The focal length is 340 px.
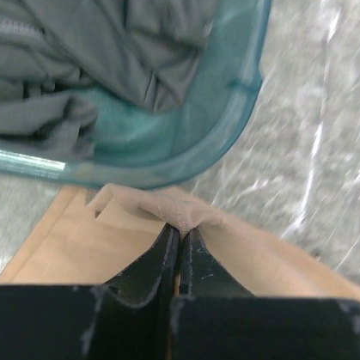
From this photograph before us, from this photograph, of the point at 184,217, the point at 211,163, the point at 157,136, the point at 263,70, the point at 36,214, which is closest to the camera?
the point at 184,217

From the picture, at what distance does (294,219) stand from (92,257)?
17.8 cm

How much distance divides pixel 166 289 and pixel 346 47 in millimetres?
326

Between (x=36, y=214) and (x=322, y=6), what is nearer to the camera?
(x=36, y=214)

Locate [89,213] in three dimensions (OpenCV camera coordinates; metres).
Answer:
(-0.067, 0.025, 0.255)

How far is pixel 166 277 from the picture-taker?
3.41 inches

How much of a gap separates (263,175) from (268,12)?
13.2 cm

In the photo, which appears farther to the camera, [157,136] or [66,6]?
[157,136]

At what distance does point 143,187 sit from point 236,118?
2.68 inches

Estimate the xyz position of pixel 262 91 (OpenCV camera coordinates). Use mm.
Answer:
(72, -77, 293)

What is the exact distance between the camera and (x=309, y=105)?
306mm

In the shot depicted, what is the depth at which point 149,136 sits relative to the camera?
26.5cm

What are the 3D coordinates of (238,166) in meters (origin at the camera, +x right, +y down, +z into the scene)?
(0.050, -0.011, 0.287)

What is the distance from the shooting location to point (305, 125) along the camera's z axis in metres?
0.305

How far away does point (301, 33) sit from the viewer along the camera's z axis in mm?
303

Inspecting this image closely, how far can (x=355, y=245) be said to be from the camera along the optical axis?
32.2 centimetres

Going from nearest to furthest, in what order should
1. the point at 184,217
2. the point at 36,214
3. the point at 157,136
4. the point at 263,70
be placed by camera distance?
the point at 184,217, the point at 36,214, the point at 157,136, the point at 263,70

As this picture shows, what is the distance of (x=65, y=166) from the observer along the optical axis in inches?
6.56

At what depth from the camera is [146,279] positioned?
84 millimetres

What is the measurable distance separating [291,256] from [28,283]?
22.1 cm

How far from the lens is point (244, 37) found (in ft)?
0.701

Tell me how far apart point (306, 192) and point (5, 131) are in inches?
9.80

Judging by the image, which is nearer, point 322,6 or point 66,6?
point 66,6
